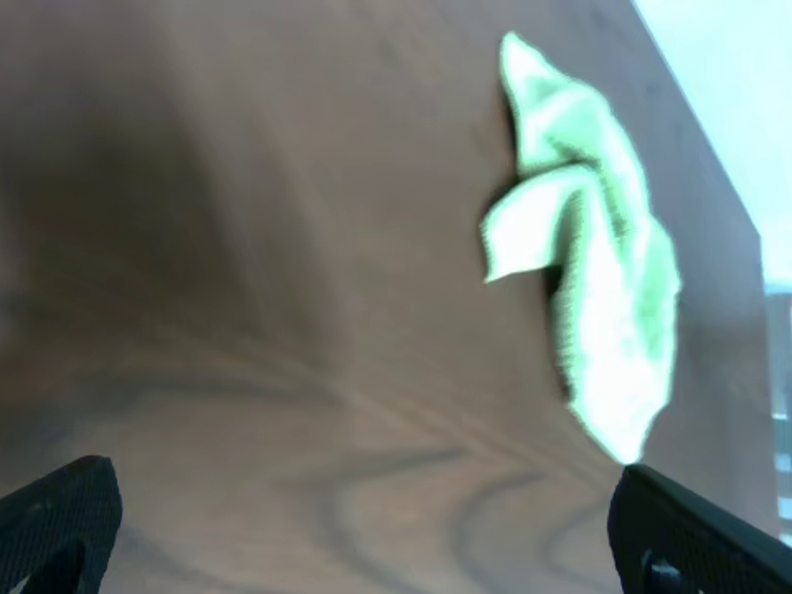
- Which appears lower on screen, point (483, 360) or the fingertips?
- the fingertips
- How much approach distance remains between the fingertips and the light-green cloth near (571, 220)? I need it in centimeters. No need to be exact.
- 27cm
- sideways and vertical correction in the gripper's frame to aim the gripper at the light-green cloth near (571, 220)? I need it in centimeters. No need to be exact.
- 14cm right / 4cm down
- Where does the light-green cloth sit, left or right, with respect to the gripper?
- right
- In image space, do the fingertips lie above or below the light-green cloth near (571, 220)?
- below
